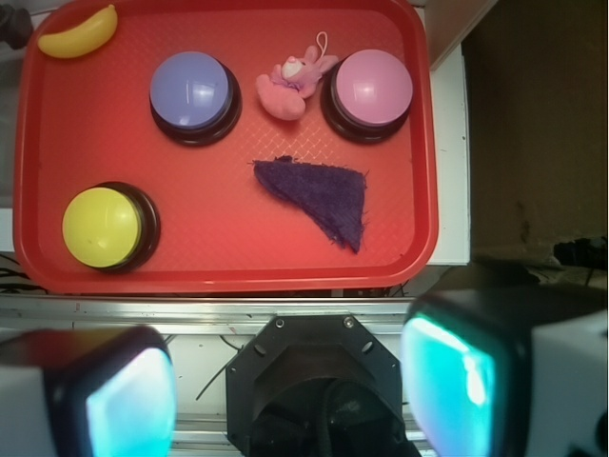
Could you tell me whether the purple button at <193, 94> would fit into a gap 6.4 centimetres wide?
no
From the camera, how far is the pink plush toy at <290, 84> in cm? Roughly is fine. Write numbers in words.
twenty-eight centimetres
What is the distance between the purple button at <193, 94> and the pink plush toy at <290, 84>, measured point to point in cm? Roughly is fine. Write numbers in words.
nine centimetres
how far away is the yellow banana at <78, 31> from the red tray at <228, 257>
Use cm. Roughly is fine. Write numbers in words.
twenty-seven centimetres
